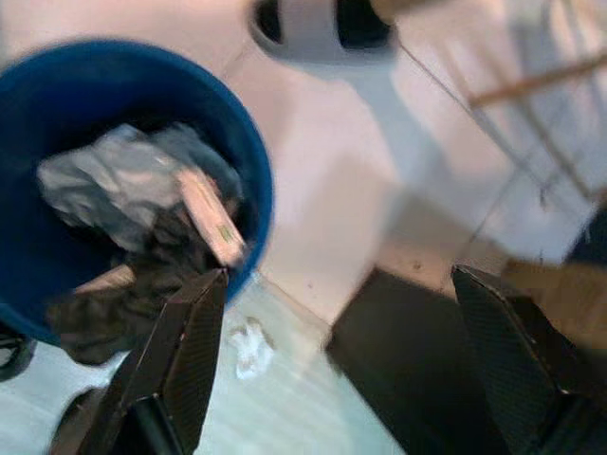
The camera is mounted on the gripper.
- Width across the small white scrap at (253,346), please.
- roughly 6.0 cm
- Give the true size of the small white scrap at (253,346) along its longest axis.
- roughly 10.0 cm
